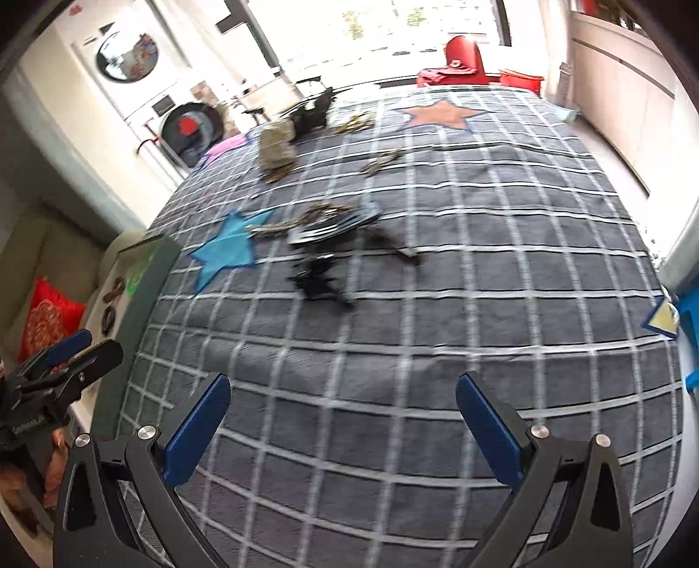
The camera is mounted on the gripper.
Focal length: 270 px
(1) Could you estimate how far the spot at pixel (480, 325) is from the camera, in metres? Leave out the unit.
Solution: 0.152
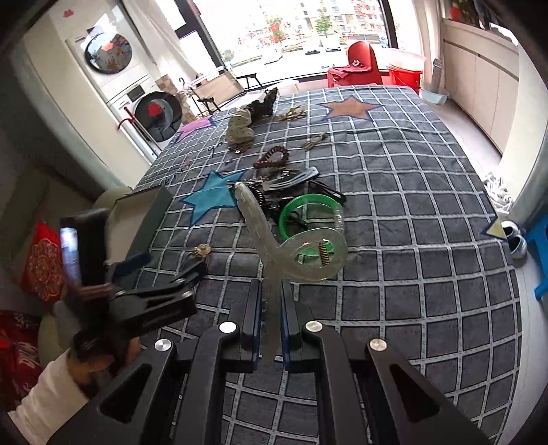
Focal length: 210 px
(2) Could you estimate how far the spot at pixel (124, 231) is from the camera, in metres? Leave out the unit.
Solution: 0.389
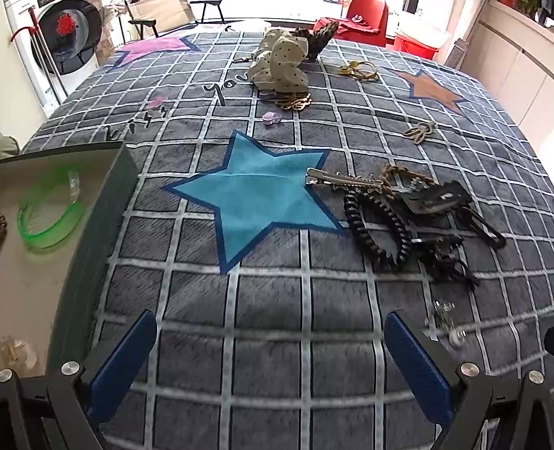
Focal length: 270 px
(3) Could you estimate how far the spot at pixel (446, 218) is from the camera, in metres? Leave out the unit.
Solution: 0.198
